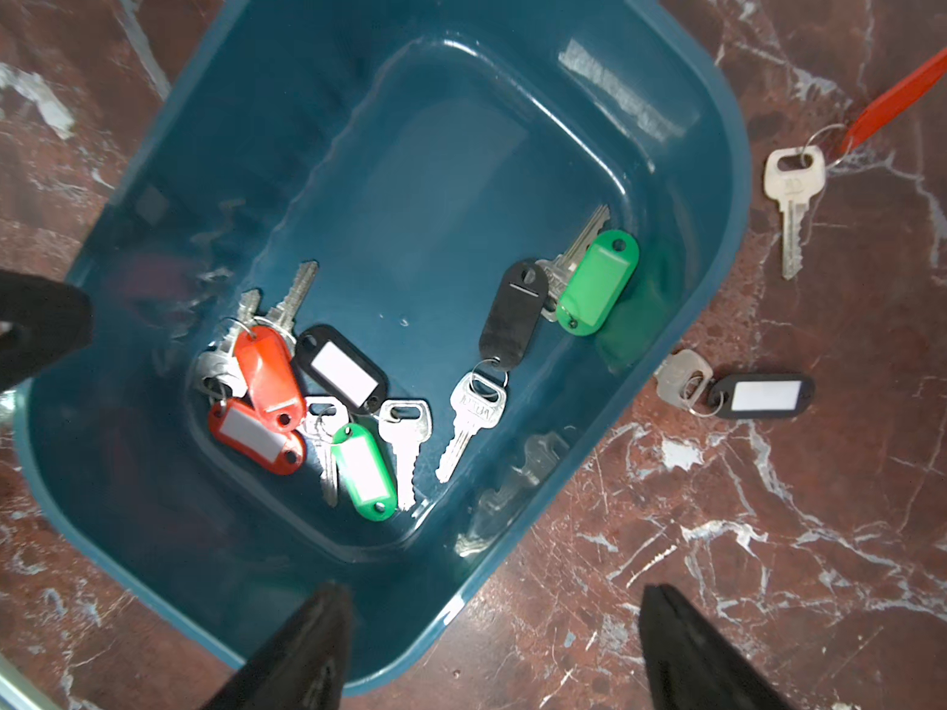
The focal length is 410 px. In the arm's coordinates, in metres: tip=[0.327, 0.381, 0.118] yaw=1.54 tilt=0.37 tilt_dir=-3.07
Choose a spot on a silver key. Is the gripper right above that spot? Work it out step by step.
Silver key: pixel (477, 410)
Going straight down, the gripper lands at: (501, 507)
Gap right in the picture ≈ -0.013 m
Gap up in the picture ≈ 0.022 m
Picture right, in the arm's axes = (cos(yaw), sin(yaw)) = (cos(1.54), sin(1.54)) = (0.031, 1.000)
Picture up, in the arm's axes = (-sin(yaw), cos(yaw)) = (-1.000, 0.031)
Move = gap right × picture right + gap up × picture up = -0.013 × (0.031, 1.000) + 0.022 × (-1.000, 0.031) = (-0.022, -0.012) m
Goal = tip + move = (0.327, 0.381) + (-0.022, -0.012) = (0.305, 0.369) m
Length of the move = √((-0.022)² + (-0.012)²) = 0.025 m
Lined up (within 0.02 m)? 0.025 ≥ 0.02, so no
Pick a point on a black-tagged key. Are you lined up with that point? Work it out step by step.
Black-tagged key: pixel (517, 304)
Going straight down, the gripper lands at: (501, 507)
Gap right in the picture ≈ 0.005 m
Gap up in the picture ≈ 0.068 m
Picture right, in the arm's axes = (cos(yaw), sin(yaw)) = (cos(1.54), sin(1.54)) = (0.031, 1.000)
Picture up, in the arm's axes = (-sin(yaw), cos(yaw)) = (-1.000, 0.031)
Move = gap right × picture right + gap up × picture up = 0.005 × (0.031, 1.000) + 0.068 × (-1.000, 0.031) = (-0.068, 0.007) m
Goal = tip + move = (0.327, 0.381) + (-0.068, 0.007) = (0.259, 0.388) m
Length of the move = √((-0.068)² + 0.007²) = 0.068 m
Lined up (within 0.02 m)? 0.068 ≥ 0.02, so no
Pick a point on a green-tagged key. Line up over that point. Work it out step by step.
Green-tagged key: pixel (606, 268)
Going straight down, the gripper lands at: (501, 507)
Gap right in the picture ≈ 0.044 m
Gap up in the picture ≈ 0.083 m
Picture right, in the arm's axes = (cos(yaw), sin(yaw)) = (cos(1.54), sin(1.54)) = (0.031, 1.000)
Picture up, in the arm's axes = (-sin(yaw), cos(yaw)) = (-1.000, 0.031)
Move = gap right × picture right + gap up × picture up = 0.044 × (0.031, 1.000) + 0.083 × (-1.000, 0.031) = (-0.082, 0.047) m
Goal = tip + move = (0.327, 0.381) + (-0.082, 0.047) = (0.245, 0.428) m
Length of the move = √((-0.082)² + 0.047²) = 0.095 m
Lined up already (within 0.02 m)? 0.095 ≥ 0.02, so no
